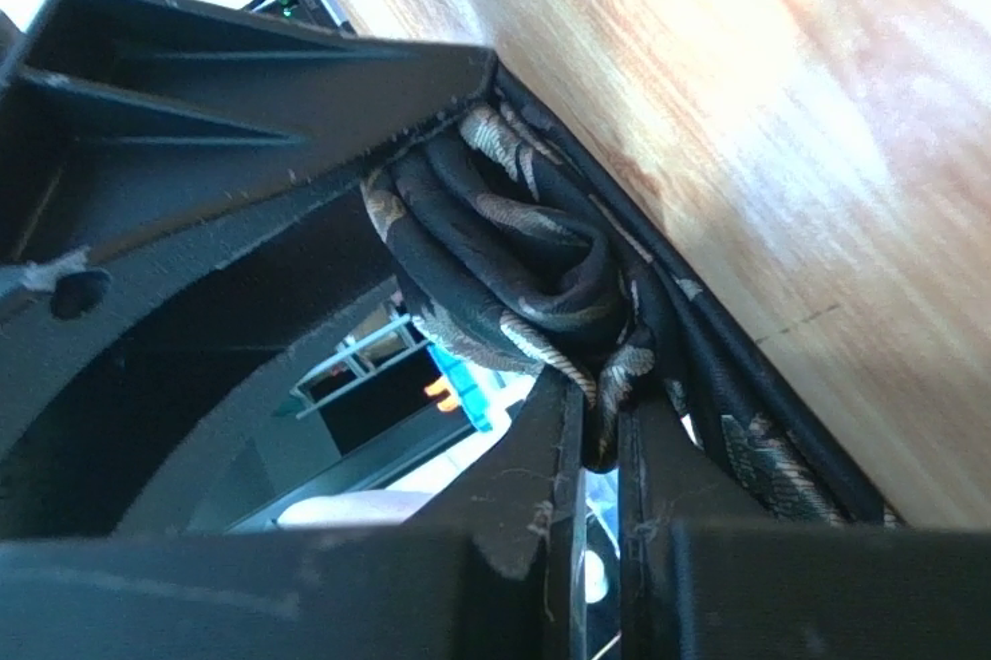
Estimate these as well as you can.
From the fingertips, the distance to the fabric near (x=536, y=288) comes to 24 millimetres.
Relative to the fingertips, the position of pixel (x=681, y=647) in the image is lower.
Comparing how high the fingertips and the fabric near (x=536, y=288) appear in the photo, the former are lower.
